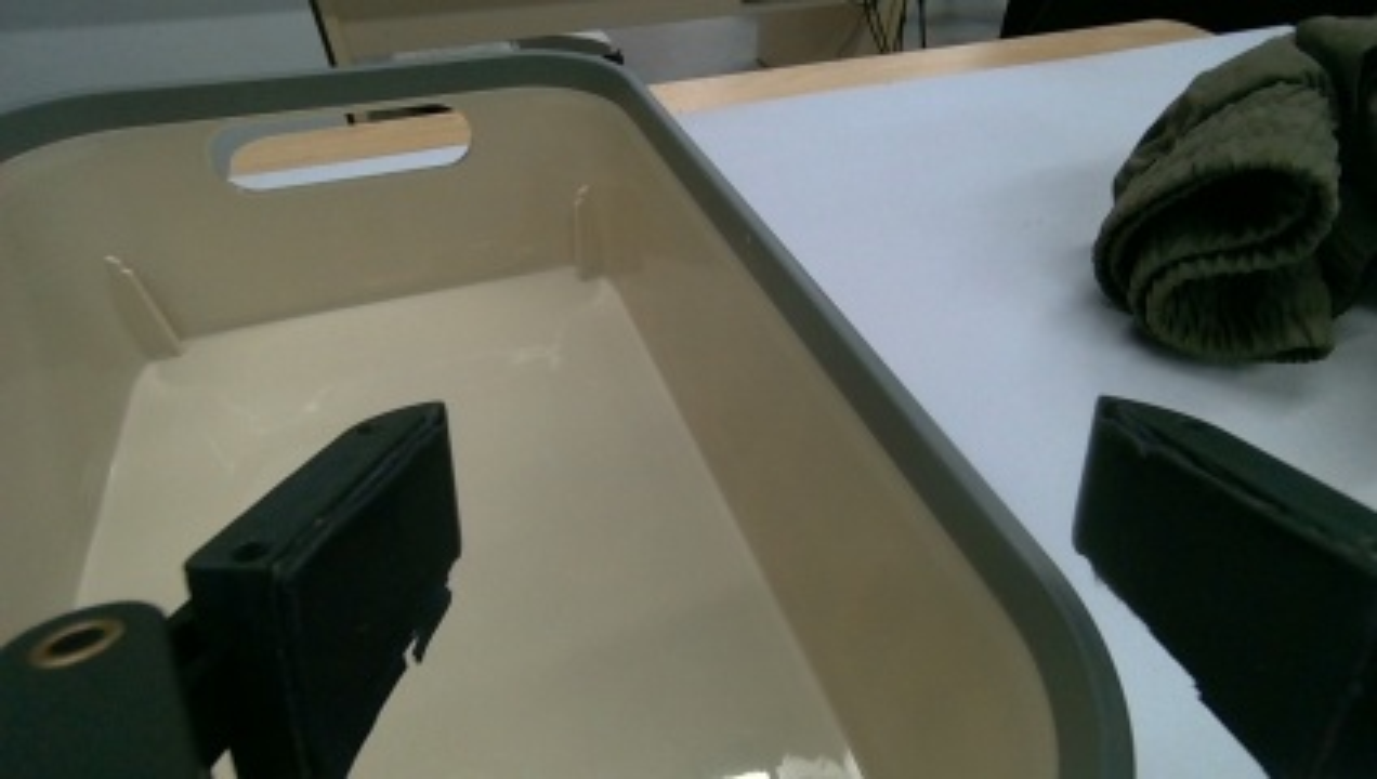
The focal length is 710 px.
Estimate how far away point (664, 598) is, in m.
0.197
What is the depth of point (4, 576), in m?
0.168
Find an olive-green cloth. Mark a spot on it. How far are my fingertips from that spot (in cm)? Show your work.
Where the fingertips would meet: pixel (749, 436), depth: about 11.4 cm
Olive-green cloth: pixel (1235, 245), depth: about 24.0 cm
Ahead = object depth - fingertip depth = 24.0 - 11.4 = 12.6 cm
Right of the fingertips: about 17.8 cm
Down from the fingertips: about -5.7 cm
Straight-line distance = sqrt(ahead^2 + right^2 + down^2) = sqrt(12.6^2 + 17.8^2 + (-5.7)^2) = 22.5 cm
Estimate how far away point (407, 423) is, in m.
0.084
